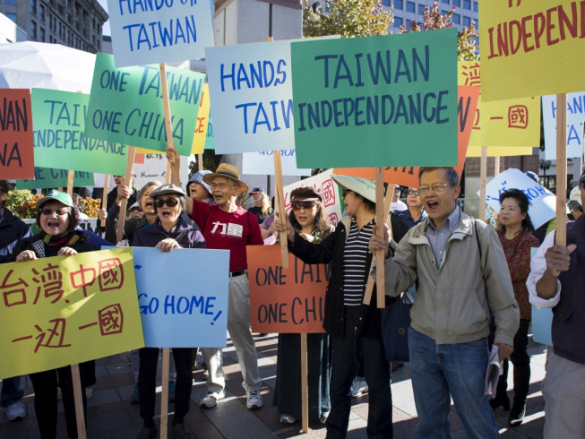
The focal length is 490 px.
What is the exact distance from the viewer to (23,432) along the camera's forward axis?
3.86m

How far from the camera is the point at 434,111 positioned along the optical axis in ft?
9.28

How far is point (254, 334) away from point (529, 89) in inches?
206

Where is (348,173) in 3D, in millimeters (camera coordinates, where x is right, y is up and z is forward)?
(434, 354, 3775)

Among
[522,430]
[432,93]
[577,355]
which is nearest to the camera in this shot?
[577,355]

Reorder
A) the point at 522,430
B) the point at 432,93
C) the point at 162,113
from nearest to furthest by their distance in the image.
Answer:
the point at 432,93
the point at 522,430
the point at 162,113

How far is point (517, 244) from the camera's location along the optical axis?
13.2 feet

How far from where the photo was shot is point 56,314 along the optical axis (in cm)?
310

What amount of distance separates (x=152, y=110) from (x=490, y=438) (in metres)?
3.70

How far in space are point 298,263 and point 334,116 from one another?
55.6 inches

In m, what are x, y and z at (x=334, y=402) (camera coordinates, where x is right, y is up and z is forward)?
(0.29, -1.24, 3.35)

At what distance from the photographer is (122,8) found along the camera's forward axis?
14.2 feet

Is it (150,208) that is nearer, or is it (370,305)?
(370,305)

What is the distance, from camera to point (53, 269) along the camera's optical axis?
3.12 meters

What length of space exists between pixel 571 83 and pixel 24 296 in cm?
327

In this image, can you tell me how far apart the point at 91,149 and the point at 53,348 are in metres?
2.45

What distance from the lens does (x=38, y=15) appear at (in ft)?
232

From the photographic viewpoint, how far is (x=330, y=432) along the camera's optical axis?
3379mm

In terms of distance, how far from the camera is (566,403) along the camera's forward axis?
2.37 meters

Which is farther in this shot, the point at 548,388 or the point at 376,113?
the point at 376,113

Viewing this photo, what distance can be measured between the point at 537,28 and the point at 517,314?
153cm

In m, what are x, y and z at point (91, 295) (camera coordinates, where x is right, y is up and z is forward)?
(-1.29, -0.49, 3.22)
